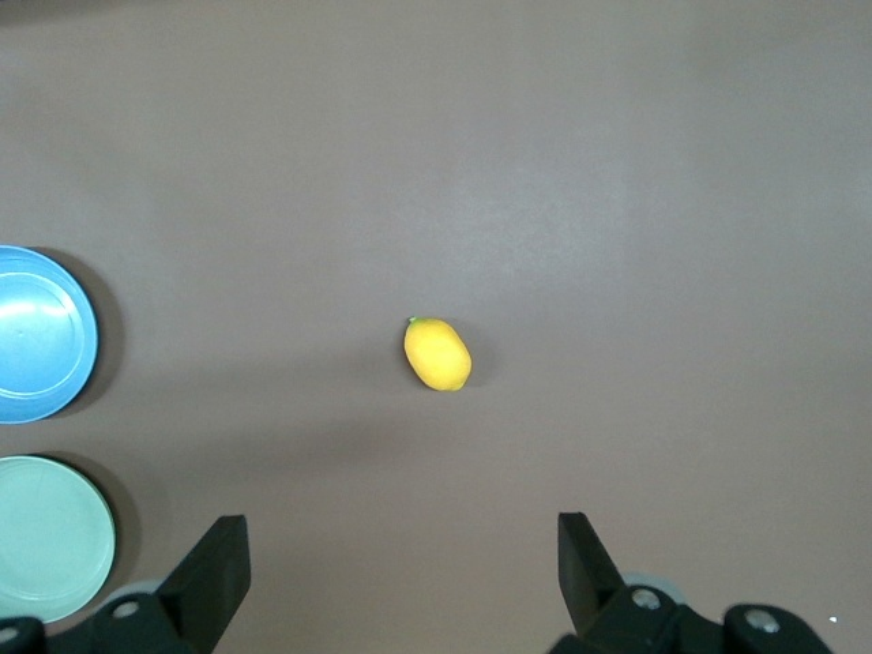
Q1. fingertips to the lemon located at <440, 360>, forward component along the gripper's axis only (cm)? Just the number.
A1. 40

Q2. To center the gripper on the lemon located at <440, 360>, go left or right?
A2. right

